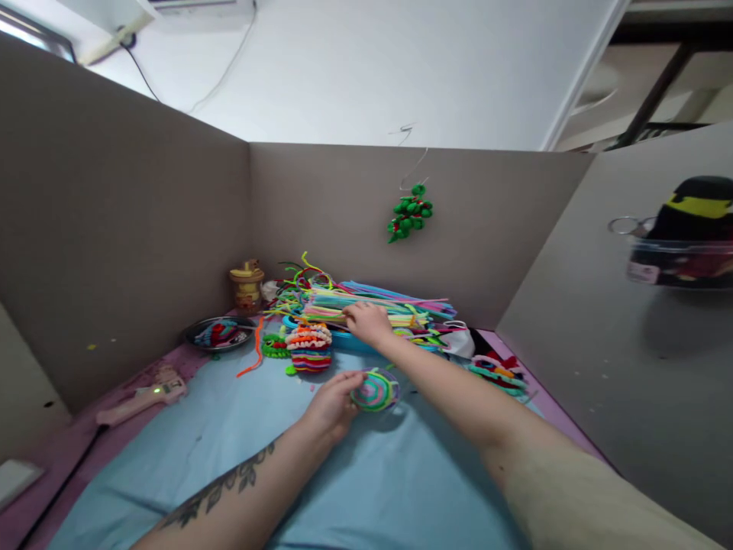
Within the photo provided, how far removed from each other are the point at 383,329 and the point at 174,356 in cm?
43.7

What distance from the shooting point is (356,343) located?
23.76 inches

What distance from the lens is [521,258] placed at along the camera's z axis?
826 mm

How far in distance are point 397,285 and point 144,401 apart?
0.719m

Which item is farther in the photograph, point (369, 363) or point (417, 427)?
point (369, 363)

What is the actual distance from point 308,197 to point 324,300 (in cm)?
40.5

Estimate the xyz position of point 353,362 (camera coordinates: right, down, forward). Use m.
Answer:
(-0.032, 0.257, 0.532)

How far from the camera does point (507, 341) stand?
0.724 metres

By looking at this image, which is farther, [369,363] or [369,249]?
[369,249]

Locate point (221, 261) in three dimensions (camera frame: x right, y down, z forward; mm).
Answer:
(-410, -52, 626)

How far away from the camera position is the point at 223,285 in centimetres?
65.3

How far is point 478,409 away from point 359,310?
25.5 centimetres

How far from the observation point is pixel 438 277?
2.728 feet

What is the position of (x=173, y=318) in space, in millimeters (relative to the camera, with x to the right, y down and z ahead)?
(-498, 149, 550)

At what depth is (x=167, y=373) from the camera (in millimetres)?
386

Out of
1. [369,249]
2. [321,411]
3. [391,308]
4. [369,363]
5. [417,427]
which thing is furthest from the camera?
[369,249]

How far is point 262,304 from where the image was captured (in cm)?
68.1

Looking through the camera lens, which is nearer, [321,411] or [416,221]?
[321,411]

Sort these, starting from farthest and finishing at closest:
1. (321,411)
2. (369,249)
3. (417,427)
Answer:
1. (369,249)
2. (417,427)
3. (321,411)

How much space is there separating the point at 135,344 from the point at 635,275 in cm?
92.1

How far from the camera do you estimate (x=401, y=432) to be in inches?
15.08

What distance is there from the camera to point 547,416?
1.663 feet

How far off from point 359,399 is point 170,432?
28.1cm
